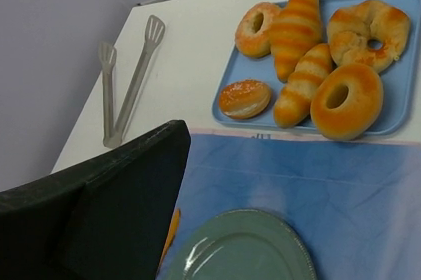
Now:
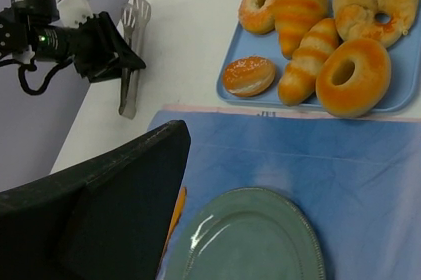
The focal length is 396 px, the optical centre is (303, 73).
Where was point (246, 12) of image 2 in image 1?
[242, 36]
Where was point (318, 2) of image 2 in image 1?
[313, 28]
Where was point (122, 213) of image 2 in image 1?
on the gripper
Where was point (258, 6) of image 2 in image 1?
[254, 31]
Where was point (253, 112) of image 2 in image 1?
[248, 134]
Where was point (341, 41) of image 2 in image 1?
[335, 66]
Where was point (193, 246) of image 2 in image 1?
[187, 268]
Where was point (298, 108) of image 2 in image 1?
[293, 131]
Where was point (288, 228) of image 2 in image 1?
[282, 249]
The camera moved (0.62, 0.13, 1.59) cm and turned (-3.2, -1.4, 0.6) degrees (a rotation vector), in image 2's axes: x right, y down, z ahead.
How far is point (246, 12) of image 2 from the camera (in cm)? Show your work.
Match in image 1: (242, 36)
Lens distortion: small
Corrected for the turn = (242, 36) rotated by (3.2, 1.4, -0.6) degrees = (251, 14)
Disparity in x = 251 - 246 = 5 px, too small to triangulate
Depth ≈ 60.9 cm
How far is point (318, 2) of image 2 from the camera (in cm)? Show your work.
Match in image 1: (313, 28)
Lens distortion: small
Corrected for the turn = (313, 28) rotated by (3.2, 1.4, -0.6) degrees = (322, 5)
Disparity in x = 322 - 318 = 4 px, too small to triangulate
Depth ≈ 53.9 cm
